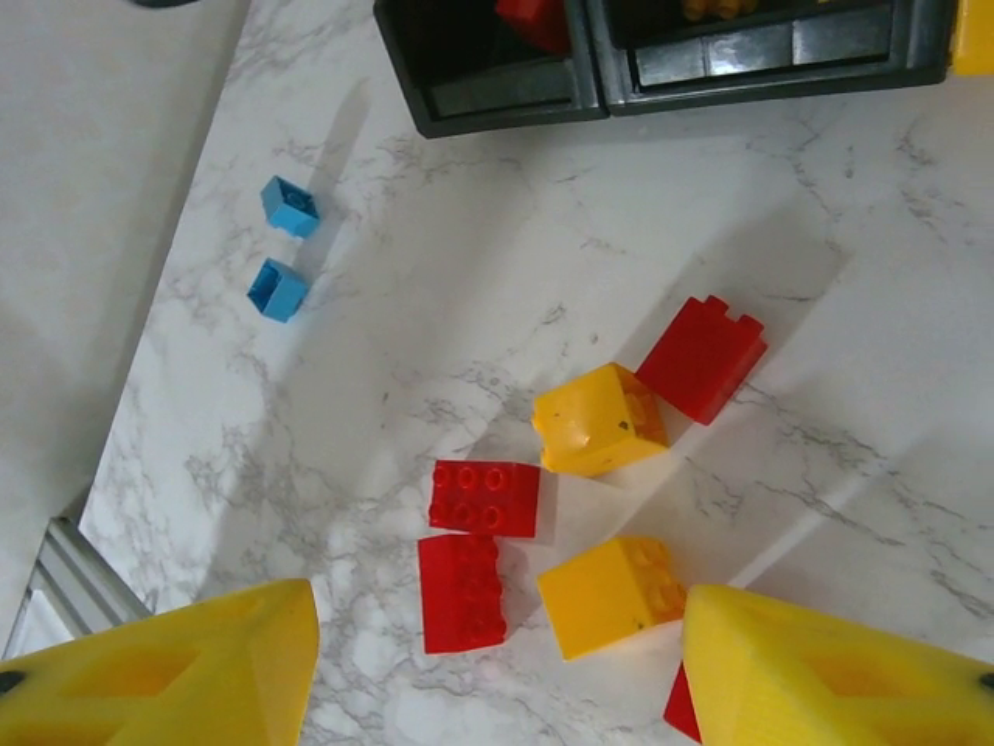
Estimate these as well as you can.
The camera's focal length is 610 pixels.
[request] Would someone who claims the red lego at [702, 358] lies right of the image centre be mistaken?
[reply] no
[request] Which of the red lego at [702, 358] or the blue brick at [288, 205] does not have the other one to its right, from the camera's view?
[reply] the red lego
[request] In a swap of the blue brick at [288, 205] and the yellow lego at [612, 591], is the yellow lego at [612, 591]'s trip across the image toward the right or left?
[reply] left
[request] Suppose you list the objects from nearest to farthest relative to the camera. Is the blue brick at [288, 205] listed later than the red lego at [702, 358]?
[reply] yes
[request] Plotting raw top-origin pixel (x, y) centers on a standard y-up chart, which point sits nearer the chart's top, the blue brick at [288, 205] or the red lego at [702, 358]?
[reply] the red lego
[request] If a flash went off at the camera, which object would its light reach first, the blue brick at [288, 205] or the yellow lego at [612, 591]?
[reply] the yellow lego
